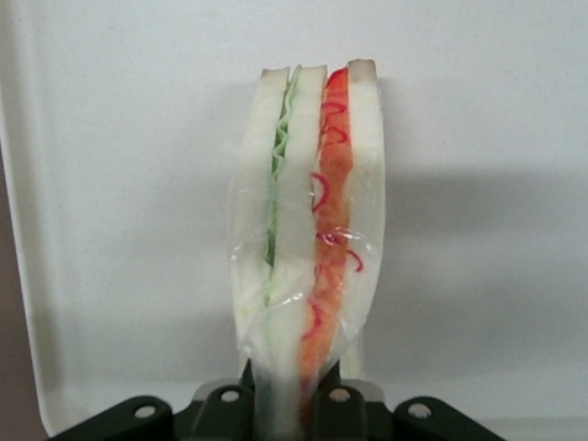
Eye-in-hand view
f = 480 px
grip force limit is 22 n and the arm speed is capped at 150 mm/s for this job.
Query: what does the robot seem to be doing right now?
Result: it looks like it's gripping a wrapped sandwich, either picking it up or putting it down.
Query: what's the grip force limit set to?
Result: 22 n
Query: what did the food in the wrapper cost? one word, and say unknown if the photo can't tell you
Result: unknown
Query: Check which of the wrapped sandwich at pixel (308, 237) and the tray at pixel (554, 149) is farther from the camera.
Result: the tray
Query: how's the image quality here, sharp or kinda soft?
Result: it's a bit soft and grainy, but the main things are still easy to make out.
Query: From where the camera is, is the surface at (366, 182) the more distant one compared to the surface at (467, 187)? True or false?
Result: False
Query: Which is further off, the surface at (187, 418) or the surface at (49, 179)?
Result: The surface at (49, 179) is the more distant one.
